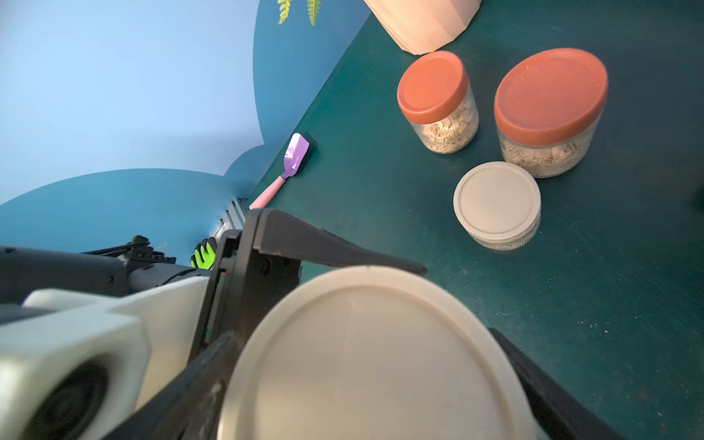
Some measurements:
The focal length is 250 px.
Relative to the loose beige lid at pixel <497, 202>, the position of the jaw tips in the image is lower.
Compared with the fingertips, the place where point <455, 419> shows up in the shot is lower.
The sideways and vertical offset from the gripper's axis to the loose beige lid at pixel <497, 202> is 148mm right and 23mm down.
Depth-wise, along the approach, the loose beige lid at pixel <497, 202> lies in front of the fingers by 168mm.
